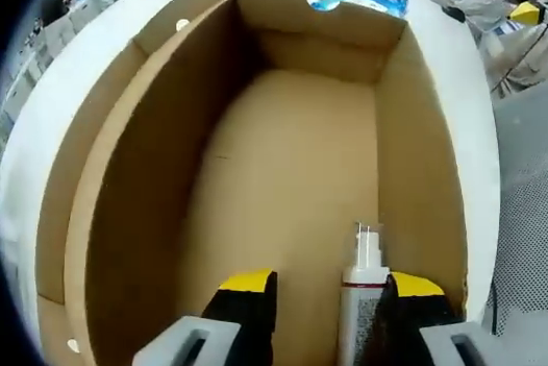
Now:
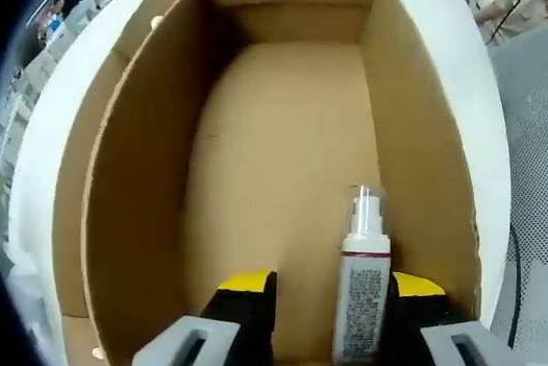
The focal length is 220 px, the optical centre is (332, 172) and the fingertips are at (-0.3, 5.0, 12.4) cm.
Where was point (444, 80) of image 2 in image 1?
[452, 137]
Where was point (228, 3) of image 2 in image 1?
[257, 24]
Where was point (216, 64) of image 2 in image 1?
[235, 82]
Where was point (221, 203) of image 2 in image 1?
[226, 219]
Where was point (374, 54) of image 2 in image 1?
[389, 100]
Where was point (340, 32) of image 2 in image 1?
[357, 72]
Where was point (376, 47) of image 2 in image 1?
[392, 93]
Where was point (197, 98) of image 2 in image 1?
[212, 113]
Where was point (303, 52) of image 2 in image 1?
[320, 86]
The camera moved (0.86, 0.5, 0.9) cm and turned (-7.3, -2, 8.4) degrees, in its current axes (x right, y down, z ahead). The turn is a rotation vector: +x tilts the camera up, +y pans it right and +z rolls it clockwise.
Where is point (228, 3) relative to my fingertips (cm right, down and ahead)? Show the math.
Same point in image 1: (257, 24)
Lens distortion: too large to triangulate
Estimated depth ≈ 13.3 cm
Right of the camera ≈ -9.1 cm
Down from the camera ≈ -14.8 cm
Offset = (right, down, depth) - fingertips = (-9.1, -14.8, 13.3) - (-0.3, 5.0, 12.4) = (-8.8, -19.8, 0.9) cm
Between the fingers? no
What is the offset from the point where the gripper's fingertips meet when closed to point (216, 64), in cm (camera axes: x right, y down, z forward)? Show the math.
Same point in image 1: (235, 82)
Lens distortion: too large to triangulate
Estimated depth ≈ 17.0 cm
Right of the camera ≈ -11.2 cm
Down from the camera ≈ -10.4 cm
Offset = (right, down, depth) - fingertips = (-11.2, -10.4, 17.0) - (-0.3, 5.0, 12.4) = (-10.9, -15.4, 4.6) cm
Between the fingers? no
